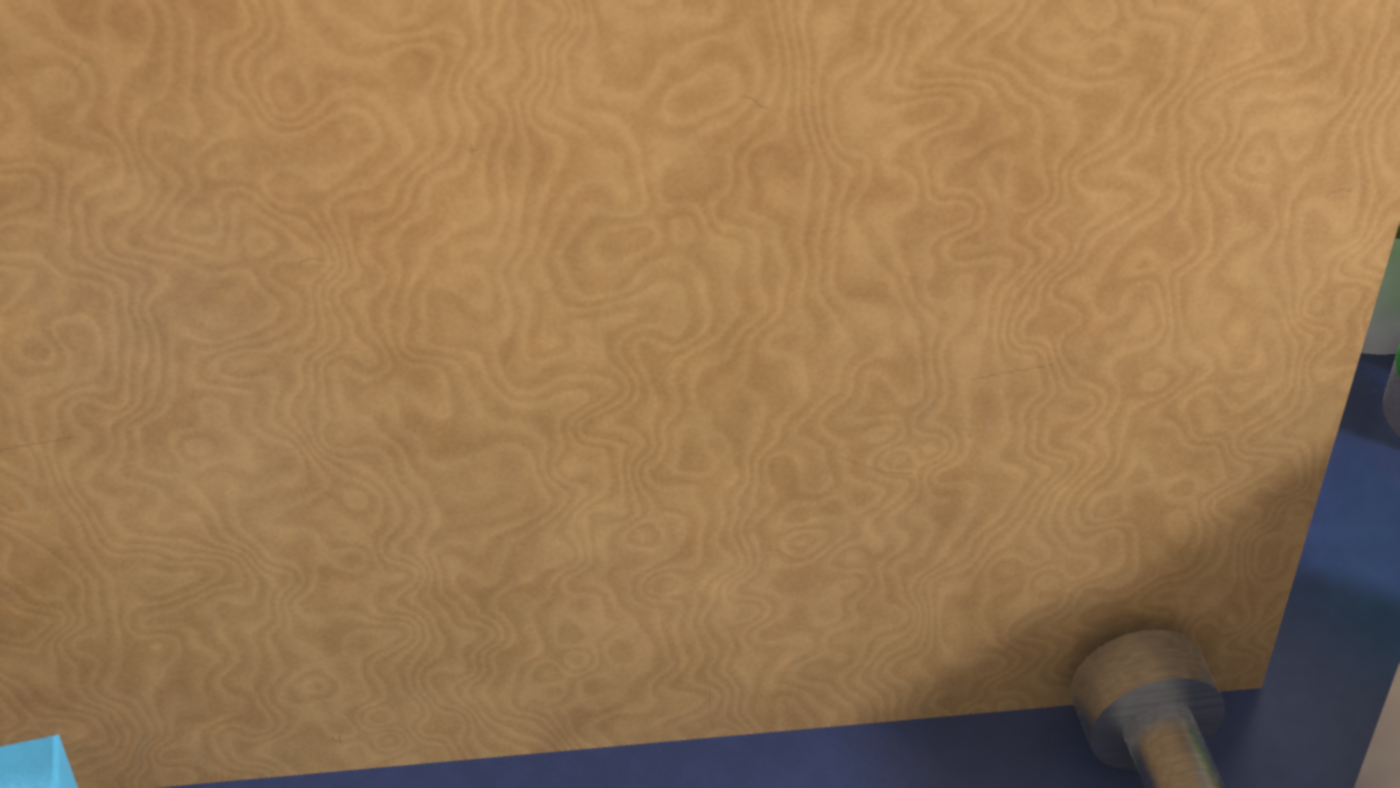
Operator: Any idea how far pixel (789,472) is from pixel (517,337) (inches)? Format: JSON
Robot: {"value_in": 2.6}
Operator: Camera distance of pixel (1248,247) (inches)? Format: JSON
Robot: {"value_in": 13.4}
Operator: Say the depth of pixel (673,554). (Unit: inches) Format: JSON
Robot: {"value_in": 14.8}
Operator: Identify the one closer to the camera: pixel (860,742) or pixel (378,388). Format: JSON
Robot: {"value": "pixel (378,388)"}
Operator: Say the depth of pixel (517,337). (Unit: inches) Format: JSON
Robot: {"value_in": 13.2}
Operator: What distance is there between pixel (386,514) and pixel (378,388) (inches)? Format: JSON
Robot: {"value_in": 1.3}
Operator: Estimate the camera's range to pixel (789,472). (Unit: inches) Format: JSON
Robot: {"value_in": 14.3}
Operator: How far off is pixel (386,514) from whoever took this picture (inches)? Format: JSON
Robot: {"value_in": 14.1}
